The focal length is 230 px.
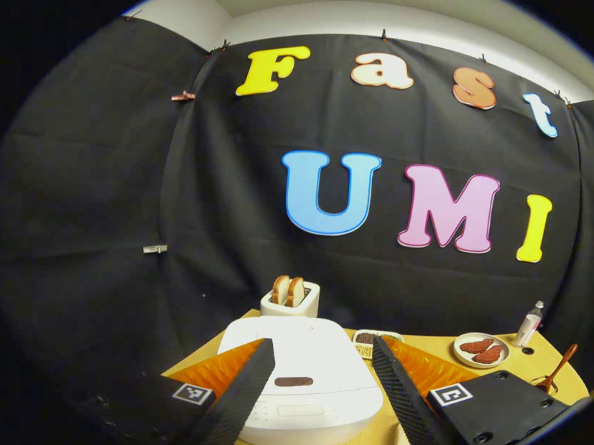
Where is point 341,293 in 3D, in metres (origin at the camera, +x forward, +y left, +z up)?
(0.759, -0.154, -0.282)

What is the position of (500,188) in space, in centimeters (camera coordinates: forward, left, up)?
(57.6, -72.6, 15.8)

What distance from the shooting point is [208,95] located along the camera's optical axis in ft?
2.71

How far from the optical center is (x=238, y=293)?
2.838ft

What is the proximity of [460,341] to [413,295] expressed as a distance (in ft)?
0.85

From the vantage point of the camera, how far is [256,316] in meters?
0.78

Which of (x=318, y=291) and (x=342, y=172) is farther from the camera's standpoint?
(x=342, y=172)

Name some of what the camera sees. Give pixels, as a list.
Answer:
- white rice cooker (300, 374)

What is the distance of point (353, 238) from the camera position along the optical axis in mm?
741

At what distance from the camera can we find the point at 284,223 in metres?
0.80

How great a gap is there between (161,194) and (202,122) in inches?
15.00

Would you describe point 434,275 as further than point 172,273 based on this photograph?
No

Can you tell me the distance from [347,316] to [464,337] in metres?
0.44

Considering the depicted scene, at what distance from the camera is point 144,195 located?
0.75 metres

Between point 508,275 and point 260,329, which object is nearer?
point 260,329

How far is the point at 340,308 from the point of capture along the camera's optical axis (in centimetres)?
76.3

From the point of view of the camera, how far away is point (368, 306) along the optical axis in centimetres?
73.2

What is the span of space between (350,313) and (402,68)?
1.12 metres
